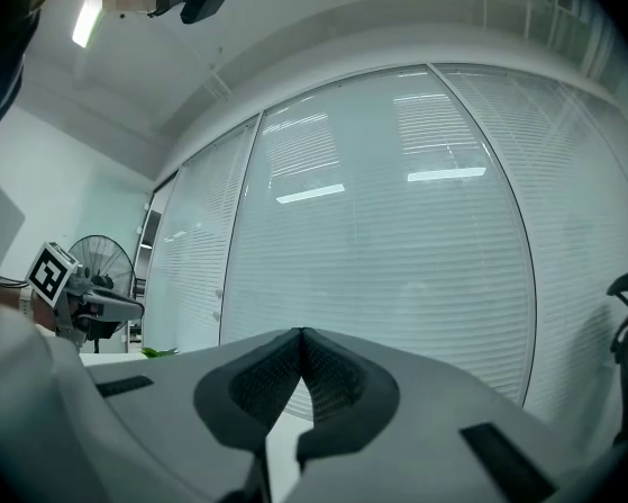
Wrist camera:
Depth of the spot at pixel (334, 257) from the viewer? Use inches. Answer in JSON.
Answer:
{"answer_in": 20.5}
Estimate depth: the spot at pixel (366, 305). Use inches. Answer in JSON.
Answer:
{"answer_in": 17.8}
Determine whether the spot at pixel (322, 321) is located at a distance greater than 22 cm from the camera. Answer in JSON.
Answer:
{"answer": true}
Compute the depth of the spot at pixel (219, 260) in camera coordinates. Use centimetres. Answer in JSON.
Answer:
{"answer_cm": 71.7}
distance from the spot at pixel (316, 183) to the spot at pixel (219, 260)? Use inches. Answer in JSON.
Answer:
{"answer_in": 21.4}
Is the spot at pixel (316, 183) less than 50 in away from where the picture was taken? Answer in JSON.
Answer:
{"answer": true}
